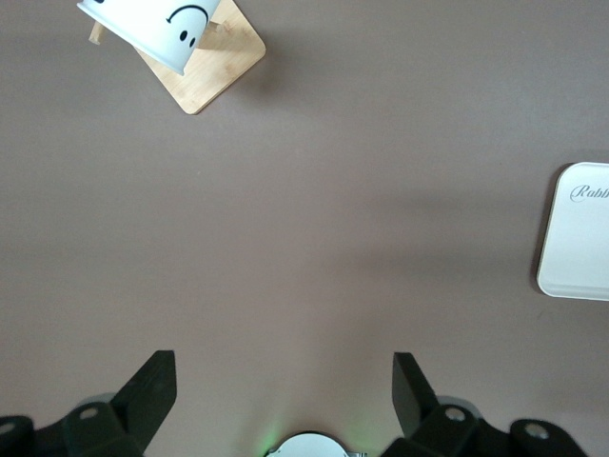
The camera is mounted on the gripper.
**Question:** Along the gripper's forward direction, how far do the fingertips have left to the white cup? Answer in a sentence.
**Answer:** The gripper's remaining advance to be level with the white cup is 156 mm.

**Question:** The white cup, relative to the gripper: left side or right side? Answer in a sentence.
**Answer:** In this image, the white cup sits on the gripper's left.

